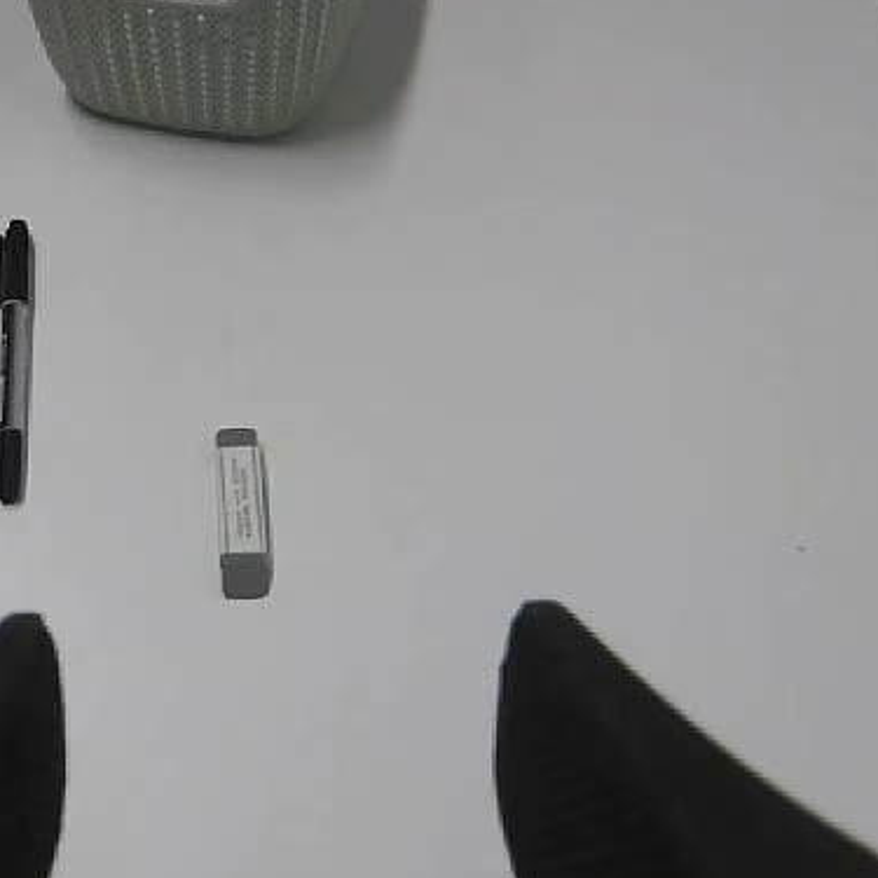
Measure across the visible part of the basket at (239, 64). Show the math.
True size ≈ 13.4 cm
Edge pixels: (40, 36), (350, 36)
Size in pixels = 350 - 40 = 310 px
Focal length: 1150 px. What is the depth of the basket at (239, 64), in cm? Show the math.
Depth = focal length · true size / size in pixels = 1150 · 13.4 / 310 = 49.7 cm
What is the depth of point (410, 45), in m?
0.569
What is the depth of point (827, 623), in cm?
38.3
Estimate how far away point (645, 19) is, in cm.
58.7
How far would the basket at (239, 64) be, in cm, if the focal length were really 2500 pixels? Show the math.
Depth = focal length · true size / size in pixels = 2500 · 13.4 / 310 = 108.1 cm
